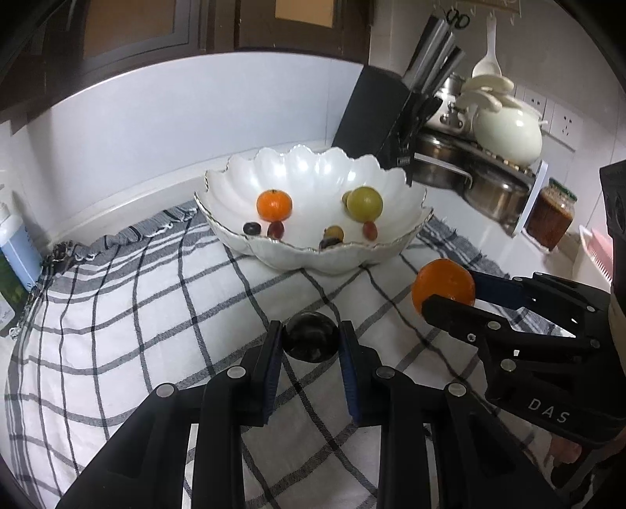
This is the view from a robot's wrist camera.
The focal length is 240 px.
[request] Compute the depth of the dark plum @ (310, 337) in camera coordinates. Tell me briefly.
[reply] Around 4.3 inches.
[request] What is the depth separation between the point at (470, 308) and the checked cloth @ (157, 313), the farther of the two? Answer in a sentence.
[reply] The checked cloth @ (157, 313) sits 3.8 inches further back.
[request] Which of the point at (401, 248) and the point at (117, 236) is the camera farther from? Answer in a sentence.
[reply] The farther one is the point at (117, 236).
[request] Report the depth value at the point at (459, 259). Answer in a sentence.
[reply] It's about 11.3 inches away.
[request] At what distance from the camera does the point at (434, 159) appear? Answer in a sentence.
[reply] I'd estimate 16.3 inches.
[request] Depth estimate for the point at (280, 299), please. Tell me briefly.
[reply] Roughly 9.0 inches from the viewpoint.
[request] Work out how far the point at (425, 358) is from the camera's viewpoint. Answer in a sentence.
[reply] It's 7.2 inches away.
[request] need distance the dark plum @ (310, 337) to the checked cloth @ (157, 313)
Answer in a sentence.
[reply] That's roughly 7.1 inches.
